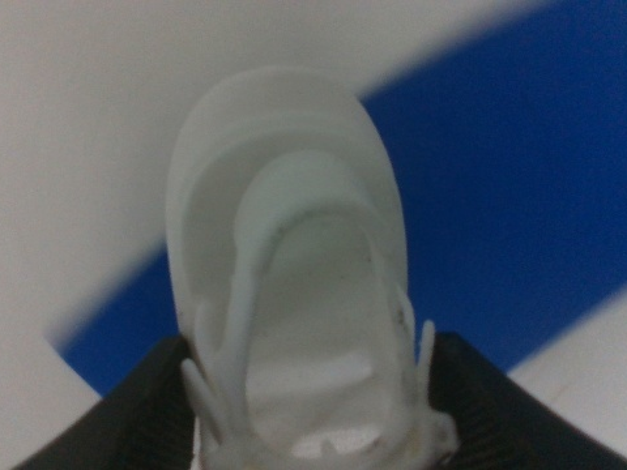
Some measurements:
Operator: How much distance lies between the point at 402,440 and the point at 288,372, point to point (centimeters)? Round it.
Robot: 4 cm.
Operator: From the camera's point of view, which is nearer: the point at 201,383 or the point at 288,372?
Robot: The point at 201,383.
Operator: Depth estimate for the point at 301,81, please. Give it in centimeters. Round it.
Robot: 17 cm.
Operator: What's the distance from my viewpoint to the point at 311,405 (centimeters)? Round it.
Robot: 16 cm.
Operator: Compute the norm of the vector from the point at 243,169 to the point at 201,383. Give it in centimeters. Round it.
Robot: 7 cm.
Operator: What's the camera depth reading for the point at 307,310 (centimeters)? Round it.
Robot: 17 cm.
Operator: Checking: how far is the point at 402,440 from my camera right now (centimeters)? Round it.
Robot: 15 cm.
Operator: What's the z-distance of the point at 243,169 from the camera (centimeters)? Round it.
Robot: 17 cm.
